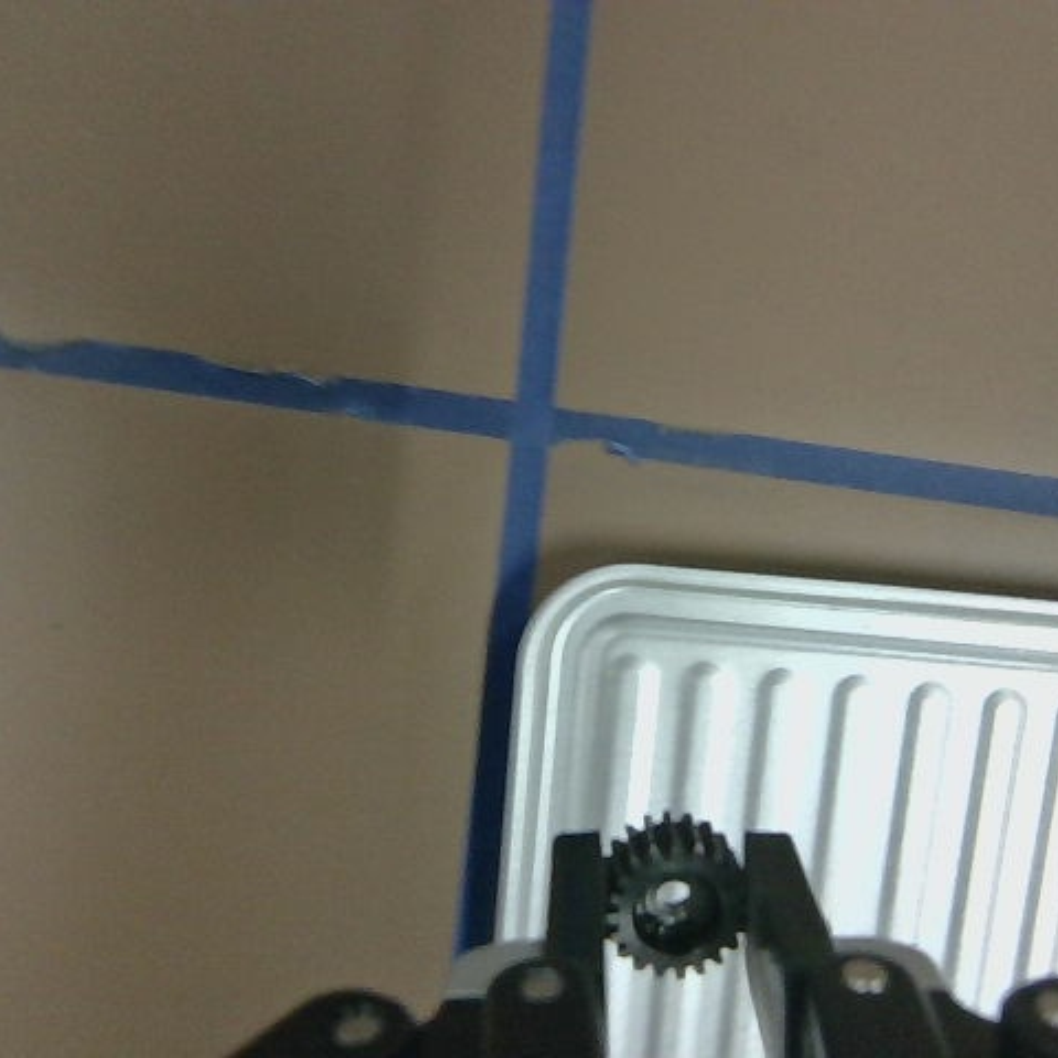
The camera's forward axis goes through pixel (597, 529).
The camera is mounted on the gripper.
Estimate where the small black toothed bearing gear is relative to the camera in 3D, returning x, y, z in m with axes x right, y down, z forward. (0.011, 0.049, 0.144)
